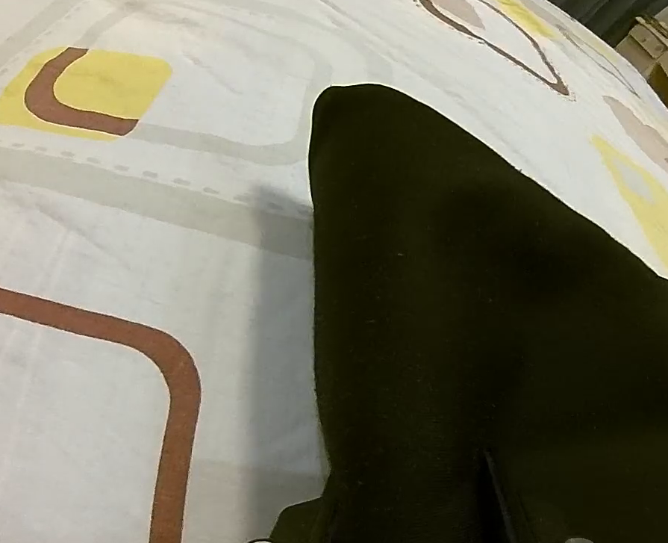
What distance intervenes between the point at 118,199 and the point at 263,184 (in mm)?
60

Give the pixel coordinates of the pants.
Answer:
(491,299)

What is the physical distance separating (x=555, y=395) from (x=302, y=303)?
9.1 centimetres

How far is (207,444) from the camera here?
117mm

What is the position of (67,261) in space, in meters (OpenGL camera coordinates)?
(-0.088, 0.007, -0.133)

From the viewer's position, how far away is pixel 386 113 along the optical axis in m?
0.158

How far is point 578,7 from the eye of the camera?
2368 millimetres

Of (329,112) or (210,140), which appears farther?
(210,140)

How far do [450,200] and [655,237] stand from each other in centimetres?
34.2

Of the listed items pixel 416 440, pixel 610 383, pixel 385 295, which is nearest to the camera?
pixel 416 440

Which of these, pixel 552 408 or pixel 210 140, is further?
pixel 210 140

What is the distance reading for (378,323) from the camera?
114 mm

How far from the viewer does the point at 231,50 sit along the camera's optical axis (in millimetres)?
243

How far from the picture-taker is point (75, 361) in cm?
11.6

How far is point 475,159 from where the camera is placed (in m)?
0.163

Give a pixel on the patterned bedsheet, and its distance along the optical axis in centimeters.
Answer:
(43, 209), 14.0 centimeters

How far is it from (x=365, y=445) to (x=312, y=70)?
0.756 feet

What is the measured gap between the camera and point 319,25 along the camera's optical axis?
1.014 ft

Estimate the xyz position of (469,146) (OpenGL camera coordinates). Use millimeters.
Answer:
(50, 50, -167)
